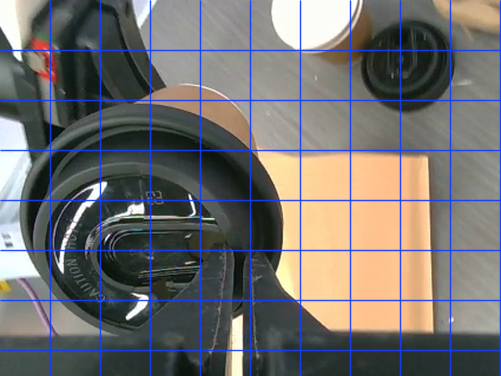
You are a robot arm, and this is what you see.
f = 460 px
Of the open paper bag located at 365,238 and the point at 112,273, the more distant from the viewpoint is the open paper bag located at 365,238.
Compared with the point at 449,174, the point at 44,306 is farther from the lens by 28.6 cm.
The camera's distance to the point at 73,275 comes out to 14.6 cm.
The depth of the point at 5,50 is 21.5 cm.
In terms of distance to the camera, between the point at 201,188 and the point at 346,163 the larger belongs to the point at 346,163.
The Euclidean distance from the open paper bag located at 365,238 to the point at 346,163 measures 8.5 cm.
